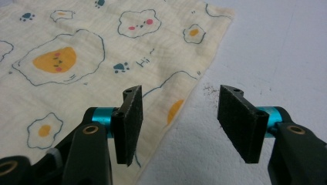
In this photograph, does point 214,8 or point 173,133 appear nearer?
point 173,133

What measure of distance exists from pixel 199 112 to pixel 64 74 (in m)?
0.129

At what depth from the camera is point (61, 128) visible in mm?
129

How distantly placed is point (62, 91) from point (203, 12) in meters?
0.184

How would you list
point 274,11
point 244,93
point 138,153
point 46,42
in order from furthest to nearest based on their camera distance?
point 274,11 > point 46,42 > point 244,93 > point 138,153

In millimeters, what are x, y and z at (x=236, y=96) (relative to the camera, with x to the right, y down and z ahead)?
(36, 2, 82)

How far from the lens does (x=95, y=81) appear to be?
0.154m

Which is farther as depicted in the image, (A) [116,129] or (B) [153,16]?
(B) [153,16]

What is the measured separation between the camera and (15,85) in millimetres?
153

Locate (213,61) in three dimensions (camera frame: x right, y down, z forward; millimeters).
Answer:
(49, -31, 165)

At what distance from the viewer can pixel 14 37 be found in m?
0.191

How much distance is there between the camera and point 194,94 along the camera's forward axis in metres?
0.144

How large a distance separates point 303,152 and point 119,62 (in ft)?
0.498

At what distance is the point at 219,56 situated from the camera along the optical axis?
16.8cm

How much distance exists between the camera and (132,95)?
88mm

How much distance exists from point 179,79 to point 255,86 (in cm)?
6.7

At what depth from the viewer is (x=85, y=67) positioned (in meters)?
0.163
